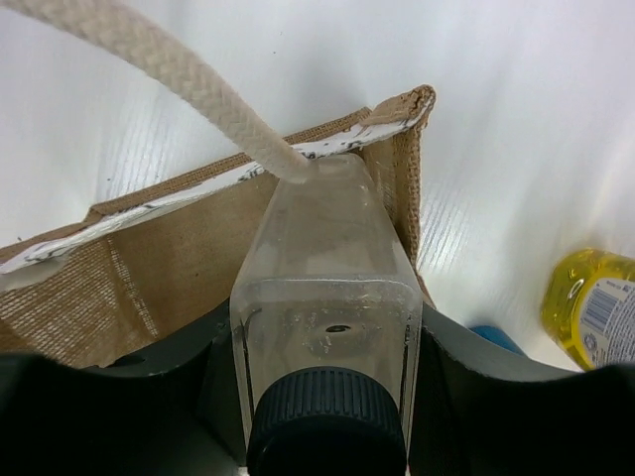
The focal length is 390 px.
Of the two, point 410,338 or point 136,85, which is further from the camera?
point 136,85

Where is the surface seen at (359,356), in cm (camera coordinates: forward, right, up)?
(9.3, 0.9, -2.8)

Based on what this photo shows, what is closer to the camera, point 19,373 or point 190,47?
point 19,373

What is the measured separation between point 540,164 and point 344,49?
0.547 feet

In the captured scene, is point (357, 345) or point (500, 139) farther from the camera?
point (500, 139)

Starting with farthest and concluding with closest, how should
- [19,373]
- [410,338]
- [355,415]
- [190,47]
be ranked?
[190,47], [410,338], [355,415], [19,373]

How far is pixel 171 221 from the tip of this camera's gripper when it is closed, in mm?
170

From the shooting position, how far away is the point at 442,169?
11.30 inches

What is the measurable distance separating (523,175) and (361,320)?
0.252m

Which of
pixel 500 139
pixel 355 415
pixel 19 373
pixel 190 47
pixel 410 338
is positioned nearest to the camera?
pixel 19 373

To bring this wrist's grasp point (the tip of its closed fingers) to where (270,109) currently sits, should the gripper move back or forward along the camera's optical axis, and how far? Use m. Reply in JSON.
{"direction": "forward", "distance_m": 0.124}

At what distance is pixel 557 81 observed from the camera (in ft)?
0.896

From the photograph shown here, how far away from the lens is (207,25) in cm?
25.9

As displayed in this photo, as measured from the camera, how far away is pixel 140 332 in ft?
0.917

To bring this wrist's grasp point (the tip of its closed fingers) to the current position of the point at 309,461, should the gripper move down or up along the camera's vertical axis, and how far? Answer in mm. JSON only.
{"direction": "down", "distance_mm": 25}

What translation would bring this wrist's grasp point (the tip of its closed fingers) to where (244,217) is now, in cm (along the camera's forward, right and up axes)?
(13.7, -5.9, 3.5)

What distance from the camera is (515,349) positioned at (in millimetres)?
314

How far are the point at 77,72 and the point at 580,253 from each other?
39.4 cm

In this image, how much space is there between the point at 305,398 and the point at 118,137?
0.870 ft

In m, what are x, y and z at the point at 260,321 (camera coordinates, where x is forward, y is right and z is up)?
(0.094, -0.015, -0.020)

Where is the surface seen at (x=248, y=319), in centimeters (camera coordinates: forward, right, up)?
(9.5, -1.8, -2.0)

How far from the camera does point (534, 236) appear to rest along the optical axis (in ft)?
0.988

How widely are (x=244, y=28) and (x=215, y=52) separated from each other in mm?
25

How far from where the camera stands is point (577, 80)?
0.897ft

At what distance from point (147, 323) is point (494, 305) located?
0.272m

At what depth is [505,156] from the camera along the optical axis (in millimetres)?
285

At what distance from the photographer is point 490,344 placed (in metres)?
0.084
